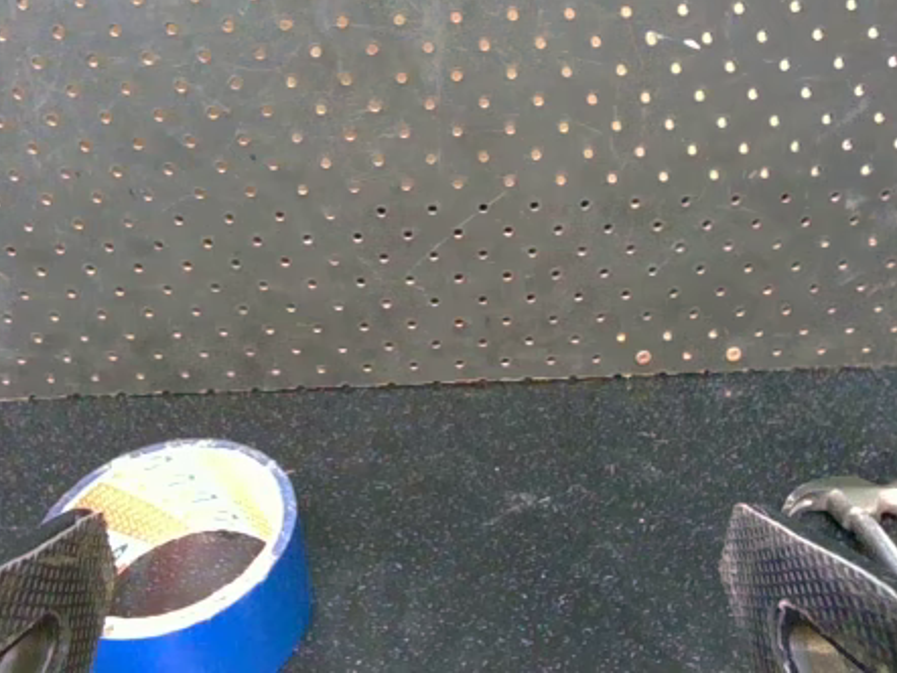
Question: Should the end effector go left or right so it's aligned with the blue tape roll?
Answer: left

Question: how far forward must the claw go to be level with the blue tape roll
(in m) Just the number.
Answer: 0.063

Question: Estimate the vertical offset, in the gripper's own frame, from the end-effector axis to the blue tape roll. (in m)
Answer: 0.119 down

